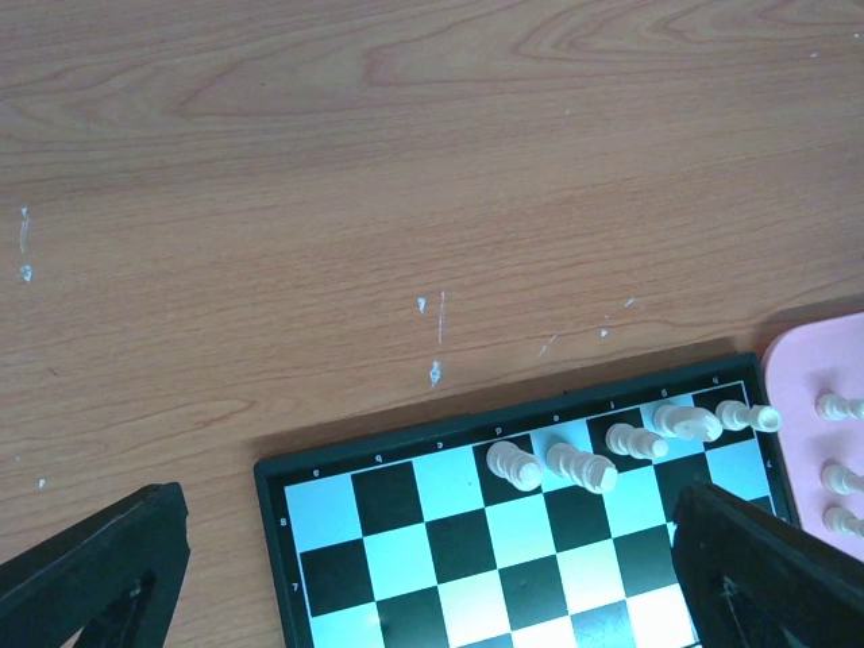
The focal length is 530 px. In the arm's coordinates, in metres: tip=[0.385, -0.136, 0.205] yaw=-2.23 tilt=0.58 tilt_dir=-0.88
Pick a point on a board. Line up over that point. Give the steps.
Board: pixel (402, 547)
Where the gripper would land: (384, 438)
Gap right in the image ~ 0.010 m
Gap up in the image ~ -0.053 m
Image right, in the arm's axes = (cos(yaw), sin(yaw)) = (cos(-2.23), sin(-2.23)) = (-0.612, -0.790)
Image up, in the arm's axes = (-sin(yaw), cos(yaw)) = (0.790, -0.612)
Move = gap right * image right + gap up * image up = 0.010 * (-0.612, -0.790) + (-0.053) * (0.790, -0.612) = (-0.048, 0.025) m
Goal = tip + move = (0.385, -0.136) + (-0.048, 0.025) = (0.337, -0.111) m
Distance to move = sqrt((-0.048)**2 + 0.025**2) = 0.054 m
Lined up before the move (within 0.02 m)? 0.054 >= 0.02, so no
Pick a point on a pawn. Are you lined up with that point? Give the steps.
Pawn: pixel (625, 439)
Where the gripper would land: (384, 438)
Gap right in the image ~ 0.121 m
Gap up in the image ~ -0.001 m
Image right, in the arm's axes = (cos(yaw), sin(yaw)) = (cos(-2.23), sin(-2.23)) = (-0.612, -0.790)
Image up, in the arm's axes = (-sin(yaw), cos(yaw)) = (0.790, -0.612)
Move = gap right * image right + gap up * image up = 0.121 * (-0.612, -0.790) + (-0.001) * (0.790, -0.612) = (-0.075, -0.095) m
Goal = tip + move = (0.385, -0.136) + (-0.075, -0.095) = (0.310, -0.231) m
Distance to move = sqrt((-0.075)**2 + (-0.095)**2) = 0.121 m
Lined up (within 0.02 m)? 0.121 >= 0.02, so no
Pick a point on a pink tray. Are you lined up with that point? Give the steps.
Pink tray: pixel (817, 358)
Where the gripper would land: (384, 438)
Gap right in the image ~ 0.261 m
Gap up in the image ~ 0.042 m
Image right, in the arm's axes = (cos(yaw), sin(yaw)) = (cos(-2.23), sin(-2.23)) = (-0.612, -0.790)
Image up, in the arm's axes = (-sin(yaw), cos(yaw)) = (0.790, -0.612)
Move = gap right * image right + gap up * image up = 0.261 * (-0.612, -0.790) + 0.042 * (0.790, -0.612) = (-0.127, -0.232) m
Goal = tip + move = (0.385, -0.136) + (-0.127, -0.232) = (0.258, -0.368) m
Distance to move = sqrt((-0.127)**2 + (-0.232)**2) = 0.264 m
Lined up (within 0.02 m)? 0.264 >= 0.02, so no
